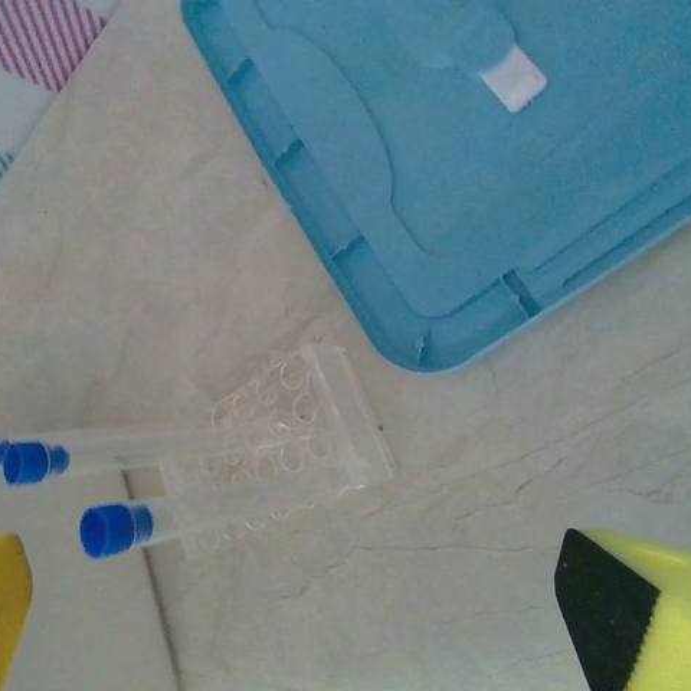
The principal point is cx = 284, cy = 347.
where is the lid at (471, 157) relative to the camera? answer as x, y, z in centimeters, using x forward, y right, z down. (26.5, 8.8, -8.9)
